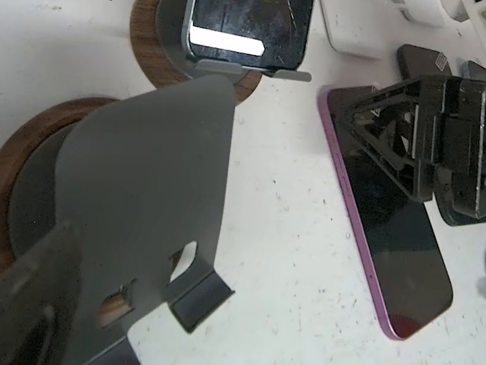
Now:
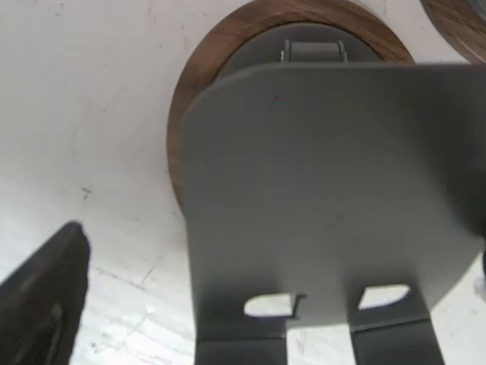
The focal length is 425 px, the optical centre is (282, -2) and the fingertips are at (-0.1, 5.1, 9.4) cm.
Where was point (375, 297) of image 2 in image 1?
[179, 266]
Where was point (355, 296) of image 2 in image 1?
[168, 270]
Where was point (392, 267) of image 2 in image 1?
[186, 232]
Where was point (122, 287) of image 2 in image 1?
out of view
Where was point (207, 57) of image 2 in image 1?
out of view
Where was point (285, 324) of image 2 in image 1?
[125, 324]
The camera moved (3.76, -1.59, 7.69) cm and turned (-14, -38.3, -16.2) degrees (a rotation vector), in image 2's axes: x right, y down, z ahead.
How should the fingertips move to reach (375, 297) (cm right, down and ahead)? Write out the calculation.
Same point in image 1: (179, 266)
Lens distortion: small
Corrected for the turn = (179, 266) rotated by (14, 38.3, 16.2) degrees = (416, 144)
Parallax in y = 144 - 297 = -153 px
Pixels from centre = 144 - (-2) = 146 px
Depth = (focal length * move down - pixels from centre * move ahead) / parallax = (425 * (-1.59) - 146 * 7.69) / (-153) = (-675.75 - 1122.74) / (-153) = -1798.49 / (-153) = 11.8 cm
Right of the camera ≈ 2.6 cm
Down from the camera ≈ 7.8 cm
From the fingertips = (right, down, depth) - fingertips = (2.6, 7.8, 11.8) - (-0.1, 5.1, 9.4) = (2.7, 2.7, 2.4) cm
Between the fingers? no
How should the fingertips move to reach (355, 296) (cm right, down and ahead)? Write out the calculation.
Same point in image 1: (168, 270)
Lens distortion: small
Corrected for the turn = (168, 270) rotated by (14, 38.3, 16.2) degrees = (405, 142)
Parallax in y = 142 - 296 = -154 px
Pixels from centre = 142 - (-2) = 144 px
Depth = (focal length * move down - pixels from centre * move ahead) / parallax = (425 * (-1.59) - 144 * 7.69) / (-154) = (-675.75 - 1107.36) / (-154) = -1783.11 / (-154) = 11.6 cm
Right of the camera ≈ 2.0 cm
Down from the camera ≈ 7.6 cm
From the fingertips = (right, down, depth) - fingertips = (2.0, 7.6, 11.6) - (-0.1, 5.1, 9.4) = (2.1, 2.5, 2.2) cm
Between the fingers? no
